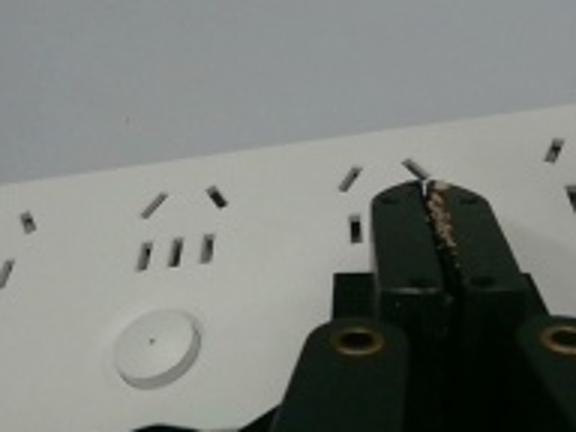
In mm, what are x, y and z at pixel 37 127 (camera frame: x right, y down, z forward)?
(-86, -31, 240)

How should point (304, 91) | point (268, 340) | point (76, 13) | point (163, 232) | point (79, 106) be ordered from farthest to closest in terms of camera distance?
point (76, 13)
point (79, 106)
point (304, 91)
point (163, 232)
point (268, 340)

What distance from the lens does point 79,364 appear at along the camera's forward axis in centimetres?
11.7

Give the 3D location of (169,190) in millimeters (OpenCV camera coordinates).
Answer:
(-25, -5, 147)

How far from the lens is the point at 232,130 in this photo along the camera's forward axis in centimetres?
21.4

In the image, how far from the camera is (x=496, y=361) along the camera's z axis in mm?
76

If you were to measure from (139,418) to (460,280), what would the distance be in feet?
0.189

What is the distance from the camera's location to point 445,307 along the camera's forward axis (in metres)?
0.078

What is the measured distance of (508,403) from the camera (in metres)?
0.073

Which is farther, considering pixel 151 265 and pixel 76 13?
pixel 76 13

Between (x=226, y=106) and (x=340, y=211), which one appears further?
(x=226, y=106)

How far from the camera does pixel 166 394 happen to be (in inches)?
4.26

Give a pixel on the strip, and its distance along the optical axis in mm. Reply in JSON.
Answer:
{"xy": [289, 280], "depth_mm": 120}

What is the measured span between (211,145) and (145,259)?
82 mm

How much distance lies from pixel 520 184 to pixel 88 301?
0.086 metres

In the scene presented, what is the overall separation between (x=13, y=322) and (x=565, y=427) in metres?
0.104

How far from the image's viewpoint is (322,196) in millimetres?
135

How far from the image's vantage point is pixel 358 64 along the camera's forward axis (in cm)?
22.8
